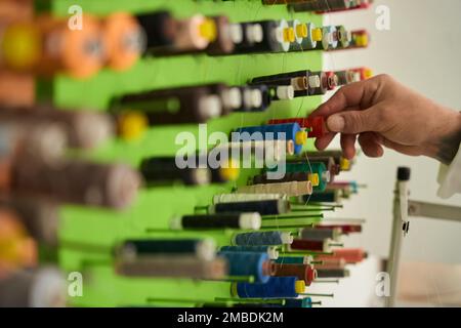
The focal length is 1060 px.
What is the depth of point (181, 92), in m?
0.947
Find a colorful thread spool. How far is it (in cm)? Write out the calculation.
Pixel: (270, 288)
Edge pixels: (232, 291), (304, 286)
Apparent span = √((304 − 232)² + (291 − 286)²) = 72 px
True span ≈ 8.1 cm
Distance from the camera = focal length × true span / apparent span = 1060 × 8.1 / 72 = 119.2 cm
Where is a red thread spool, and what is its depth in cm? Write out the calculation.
Pixel: (306, 124)
Edge pixels: (269, 120), (326, 128)
Apparent span = √((326 − 269)² + (128 − 120)²) = 58 px
True span ≈ 6.9 cm
Distance from the camera = focal length × true span / apparent span = 1060 × 6.9 / 58 = 126.1 cm
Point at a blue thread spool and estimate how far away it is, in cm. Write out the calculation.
Pixel: (254, 207)
Edge pixels: (211, 208), (289, 206)
Apparent span = √((289 − 211)² + (208 − 206)²) = 78 px
True span ≈ 8.2 cm
Distance from the camera = focal length × true span / apparent span = 1060 × 8.2 / 78 = 111.4 cm
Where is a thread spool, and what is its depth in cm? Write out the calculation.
Pixel: (78, 182)
Edge pixels: (13, 177), (137, 187)
Apparent span = √((137 − 13)² + (187 − 177)²) = 124 px
True span ≈ 10.0 cm
Distance from the camera = focal length × true span / apparent span = 1060 × 10.0 / 124 = 85.5 cm
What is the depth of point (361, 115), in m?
1.274
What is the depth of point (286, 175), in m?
1.249
